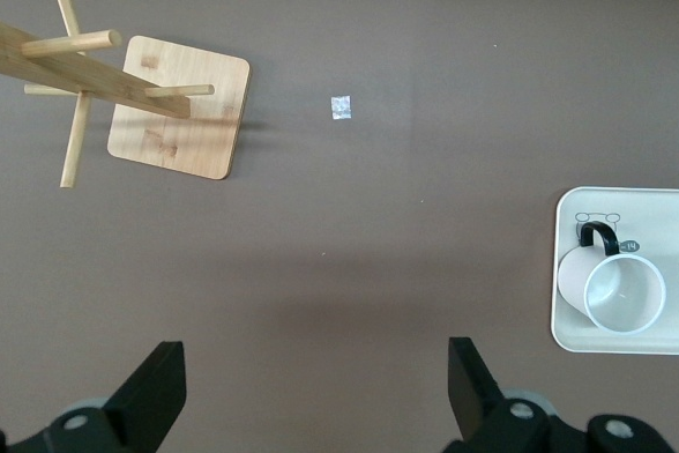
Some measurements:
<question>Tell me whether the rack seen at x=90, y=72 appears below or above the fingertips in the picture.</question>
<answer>Above</answer>
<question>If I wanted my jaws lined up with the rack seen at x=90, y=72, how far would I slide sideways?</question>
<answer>0.189 m to the left</answer>
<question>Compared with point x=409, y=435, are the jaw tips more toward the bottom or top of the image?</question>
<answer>Top</answer>
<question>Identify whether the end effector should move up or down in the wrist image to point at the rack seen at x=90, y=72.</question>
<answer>Up</answer>
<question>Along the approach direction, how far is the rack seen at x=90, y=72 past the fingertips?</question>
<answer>0.191 m</answer>
